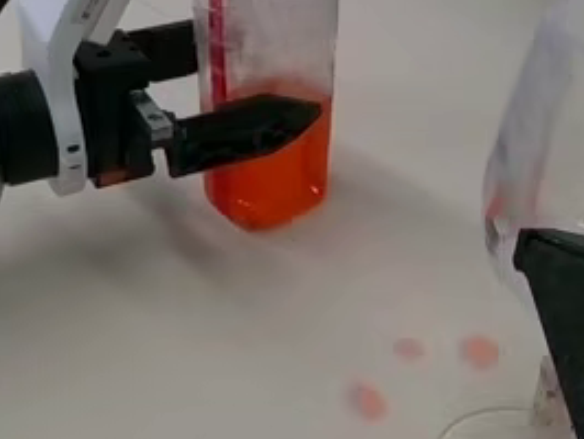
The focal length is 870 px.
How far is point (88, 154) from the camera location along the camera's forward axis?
0.378 metres

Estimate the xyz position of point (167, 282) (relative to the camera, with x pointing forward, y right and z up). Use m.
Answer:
(0.404, -0.058, -0.029)

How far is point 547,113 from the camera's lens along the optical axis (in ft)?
0.785

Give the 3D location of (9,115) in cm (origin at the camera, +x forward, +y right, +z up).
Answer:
(35.8, -12.1, 4.5)

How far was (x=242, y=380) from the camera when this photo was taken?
1.191ft

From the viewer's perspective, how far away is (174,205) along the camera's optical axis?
45.2 cm

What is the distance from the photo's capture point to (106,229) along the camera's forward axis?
0.433 m

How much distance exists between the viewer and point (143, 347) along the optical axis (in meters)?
0.371

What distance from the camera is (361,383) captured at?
367 mm

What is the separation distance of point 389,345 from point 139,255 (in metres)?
0.125

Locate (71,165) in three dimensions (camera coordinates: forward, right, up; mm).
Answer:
(371, -97, 24)

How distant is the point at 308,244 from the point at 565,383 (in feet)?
1.091

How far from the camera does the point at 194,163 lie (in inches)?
15.28

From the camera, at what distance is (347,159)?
49.5cm

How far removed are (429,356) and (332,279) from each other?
59 mm
